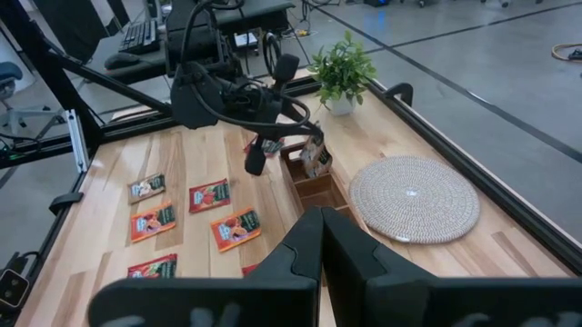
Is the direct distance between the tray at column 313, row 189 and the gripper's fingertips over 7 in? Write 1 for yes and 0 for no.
1
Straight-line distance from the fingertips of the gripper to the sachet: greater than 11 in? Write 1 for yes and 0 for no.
1
